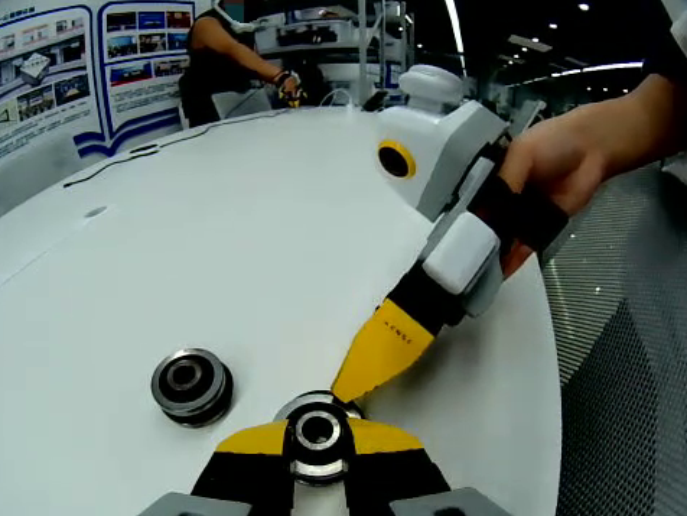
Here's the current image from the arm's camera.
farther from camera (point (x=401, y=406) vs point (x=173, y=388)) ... point (x=401, y=406)
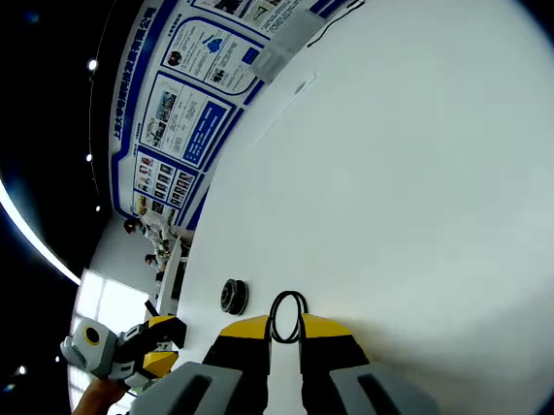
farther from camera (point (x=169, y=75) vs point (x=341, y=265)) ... point (x=169, y=75)
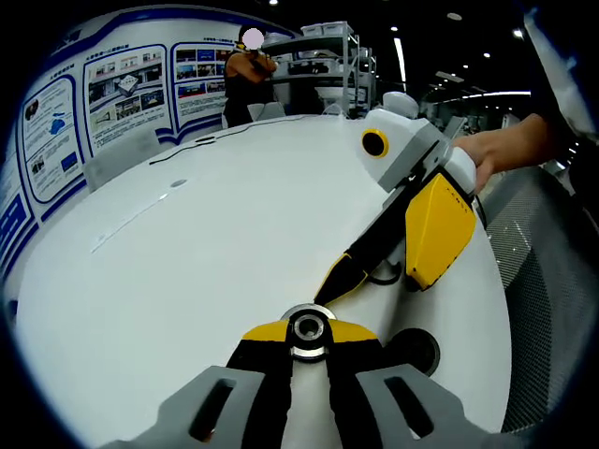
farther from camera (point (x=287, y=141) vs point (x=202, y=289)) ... point (x=287, y=141)
